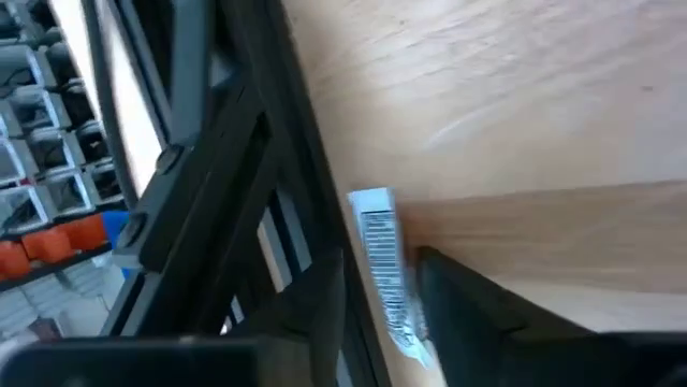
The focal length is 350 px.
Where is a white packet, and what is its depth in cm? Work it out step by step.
Location: (382, 258)
Endpoints: (373, 283), (411, 273)
Size in pixels = √((411 - 373)² + (283 - 273)²) = 39 px
Physical size ≈ 1.2 cm
Distance = focal length × physical size / size in pixels = 350 × 1.2 / 39 = 10.8 cm
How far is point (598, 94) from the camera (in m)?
0.067
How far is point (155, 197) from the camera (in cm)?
8.0
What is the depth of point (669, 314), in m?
0.071
